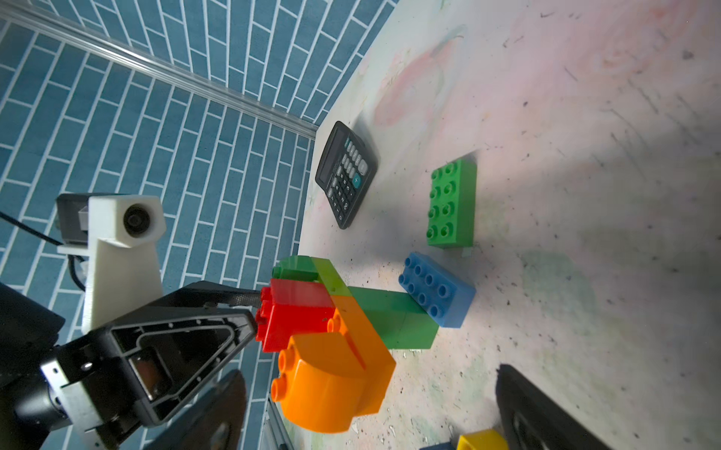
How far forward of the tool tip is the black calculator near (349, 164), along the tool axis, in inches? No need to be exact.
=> 14 inches along the approach axis.
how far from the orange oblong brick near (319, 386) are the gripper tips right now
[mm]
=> 31 millimetres from the fingertips.
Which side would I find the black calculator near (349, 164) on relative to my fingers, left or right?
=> The answer is left.
